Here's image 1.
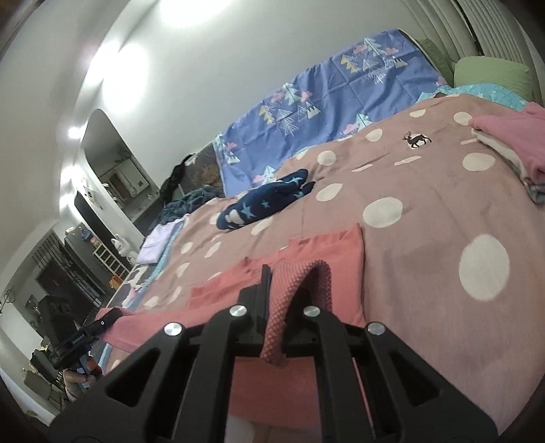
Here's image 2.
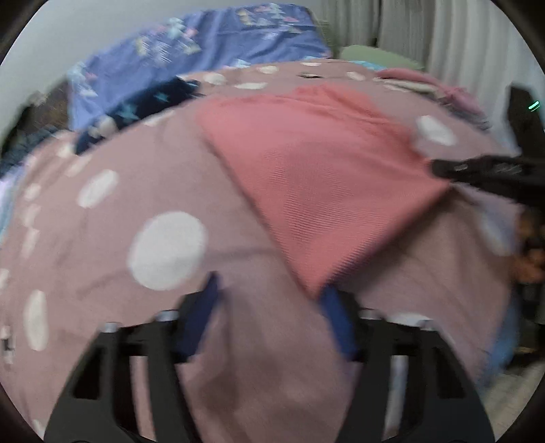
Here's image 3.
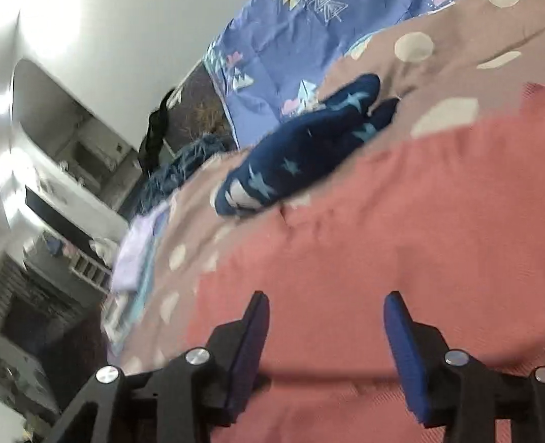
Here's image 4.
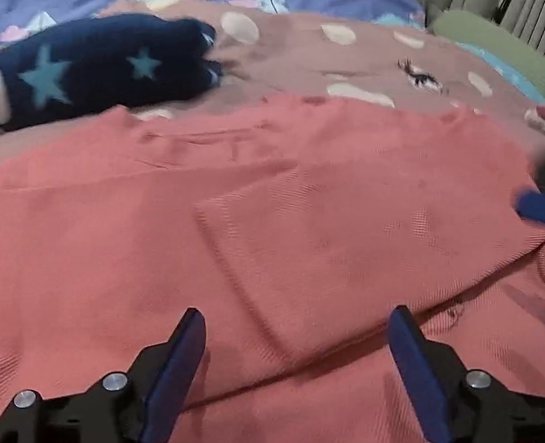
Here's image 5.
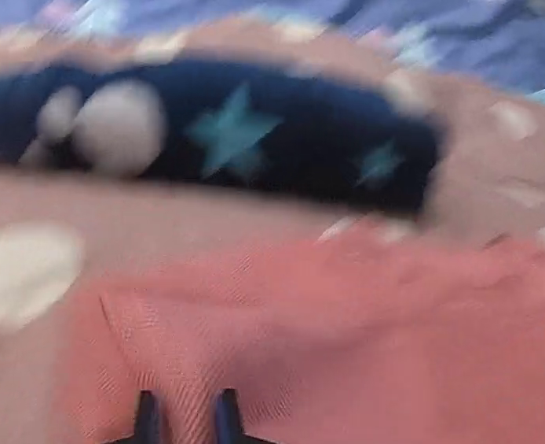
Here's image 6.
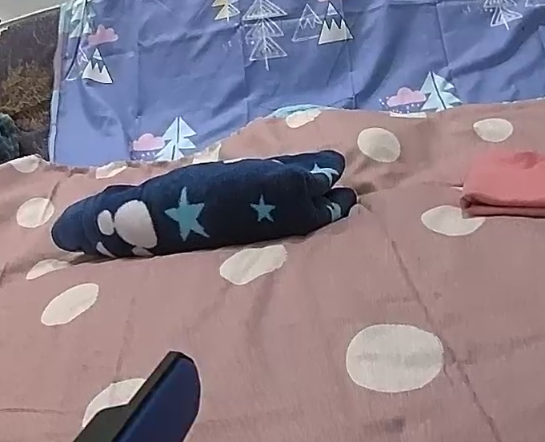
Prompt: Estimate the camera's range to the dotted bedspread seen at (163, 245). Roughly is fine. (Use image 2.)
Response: 6in

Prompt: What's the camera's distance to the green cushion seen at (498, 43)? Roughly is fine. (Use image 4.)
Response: 32in

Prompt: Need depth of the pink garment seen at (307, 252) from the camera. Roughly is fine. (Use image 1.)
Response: 14in

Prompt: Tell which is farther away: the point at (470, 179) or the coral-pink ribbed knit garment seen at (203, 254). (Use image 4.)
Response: The point at (470, 179)

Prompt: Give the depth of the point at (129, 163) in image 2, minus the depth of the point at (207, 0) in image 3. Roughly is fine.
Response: -33in

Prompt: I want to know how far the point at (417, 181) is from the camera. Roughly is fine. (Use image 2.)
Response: 6in

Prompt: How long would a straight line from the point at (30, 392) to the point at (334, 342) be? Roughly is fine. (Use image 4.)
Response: 4in

